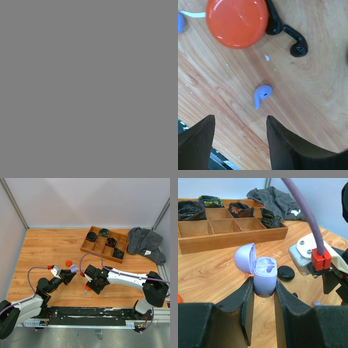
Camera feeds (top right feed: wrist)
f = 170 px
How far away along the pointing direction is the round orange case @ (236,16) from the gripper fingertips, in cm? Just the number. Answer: 4.4
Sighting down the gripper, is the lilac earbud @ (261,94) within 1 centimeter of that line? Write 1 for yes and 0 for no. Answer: 0
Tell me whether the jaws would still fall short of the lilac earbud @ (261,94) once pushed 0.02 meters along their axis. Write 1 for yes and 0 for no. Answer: 1
